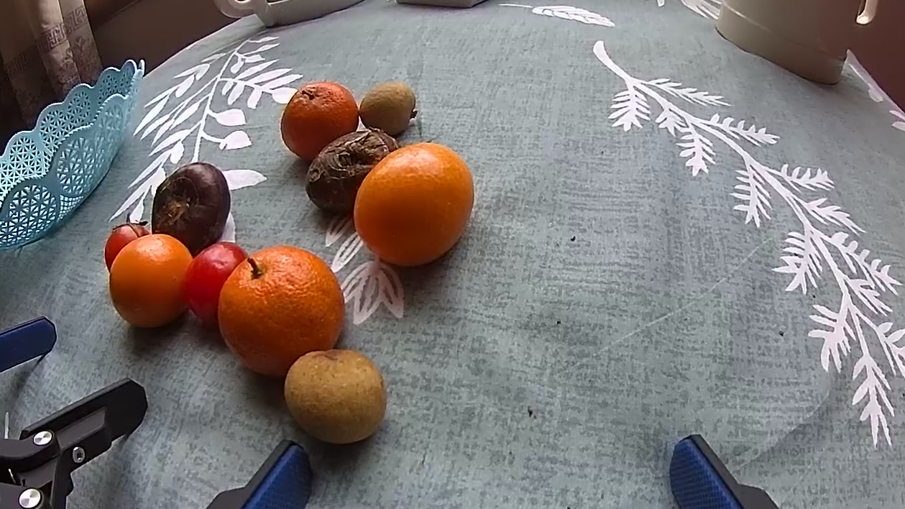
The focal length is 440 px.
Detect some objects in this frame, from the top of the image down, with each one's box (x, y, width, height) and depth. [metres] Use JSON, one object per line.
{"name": "orange fruit", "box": [280, 82, 79, 78], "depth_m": 0.174}
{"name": "brown wrinkled taro", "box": [306, 129, 92, 84], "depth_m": 0.157}
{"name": "orange fruit", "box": [354, 142, 120, 124], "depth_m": 0.130}
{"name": "dark purple fruit", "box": [151, 162, 80, 92], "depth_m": 0.155}
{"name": "red tomato", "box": [104, 224, 46, 45], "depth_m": 0.148}
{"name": "orange fruit", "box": [109, 234, 84, 93], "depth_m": 0.124}
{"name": "red tomato", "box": [183, 242, 64, 82], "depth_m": 0.129}
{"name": "orange fruit", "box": [218, 246, 126, 130], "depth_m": 0.112}

